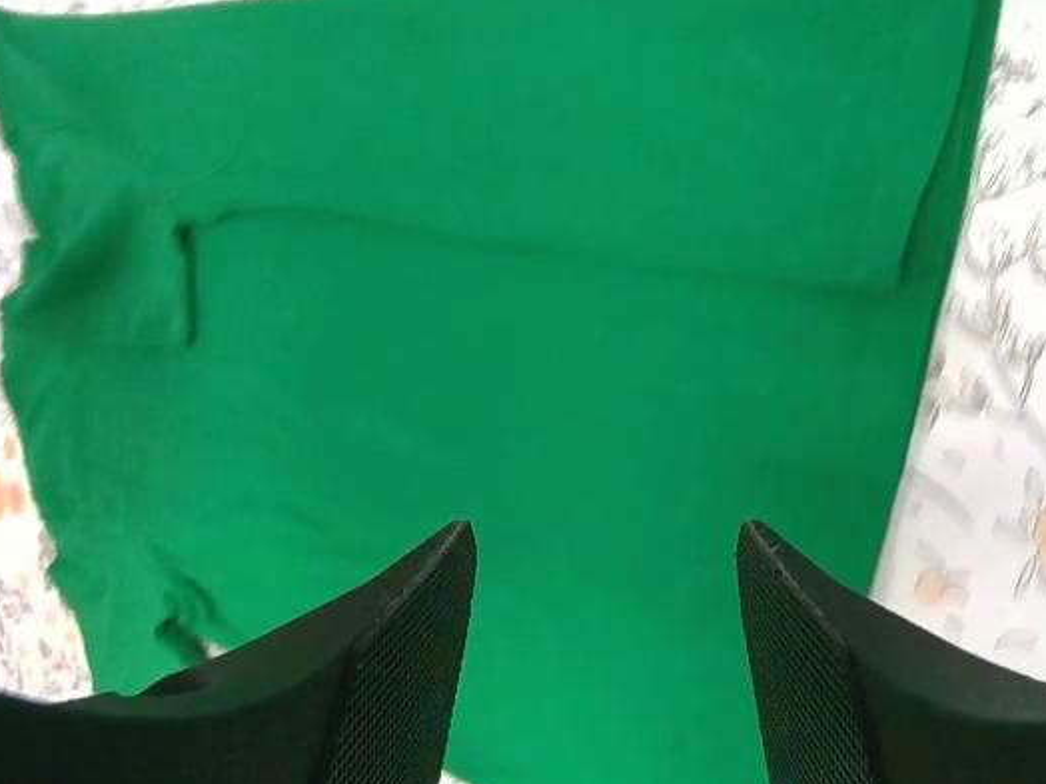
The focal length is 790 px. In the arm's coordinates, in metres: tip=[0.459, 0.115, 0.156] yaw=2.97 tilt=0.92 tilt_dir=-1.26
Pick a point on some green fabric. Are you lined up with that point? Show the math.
Green fabric: at (563, 258)
Spot straight below the gripper: (823, 459)
Error right in the picture ≈ -0.103 m
Error up in the picture ≈ 0.074 m
Picture right, in the arm's axes = (cos(yaw), sin(yaw)) = (cos(2.97), sin(2.97)) = (-0.985, 0.171)
Picture up, in the arm's axes = (-sin(yaw), cos(yaw)) = (-0.171, -0.985)
Move = error right * picture right + error up * picture up = -0.103 * (-0.985, 0.171) + 0.074 * (-0.171, -0.985) = (0.089, -0.091) m
Goal = tip + move = (0.459, 0.115) + (0.089, -0.091) = (0.548, 0.024) m
Distance to move = sqrt(0.089^2 + (-0.091)^2) = 0.127 m
Lined up (within 0.02 m)? 0.127 >= 0.02, so no
